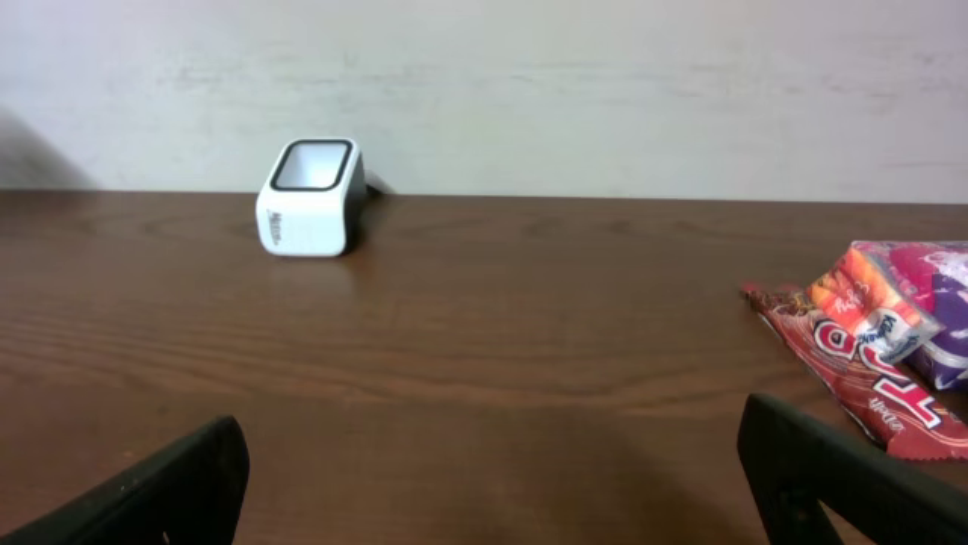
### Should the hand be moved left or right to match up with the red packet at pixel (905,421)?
Going by the photo, right.

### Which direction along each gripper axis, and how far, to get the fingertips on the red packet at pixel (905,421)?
You'd move 241 mm right, 122 mm down and 146 mm forward.

